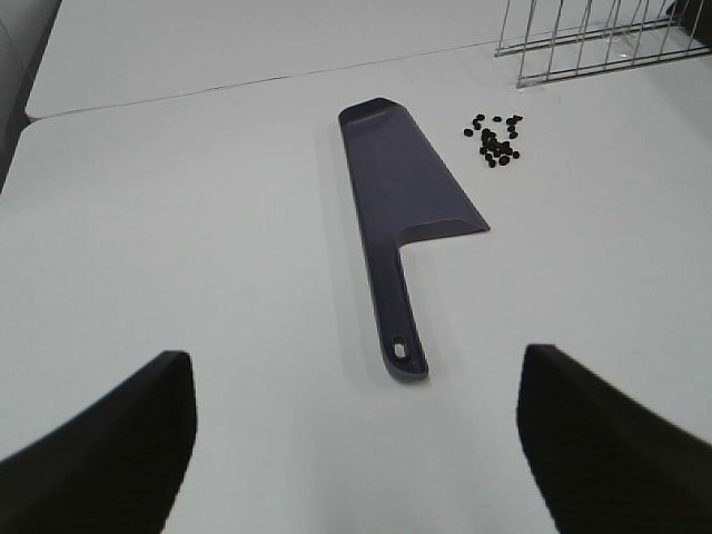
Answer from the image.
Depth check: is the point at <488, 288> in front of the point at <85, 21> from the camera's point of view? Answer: Yes
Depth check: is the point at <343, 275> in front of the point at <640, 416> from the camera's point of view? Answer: No
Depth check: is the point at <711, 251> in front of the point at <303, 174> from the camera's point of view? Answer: Yes
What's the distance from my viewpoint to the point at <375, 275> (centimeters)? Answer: 45.6 centimeters
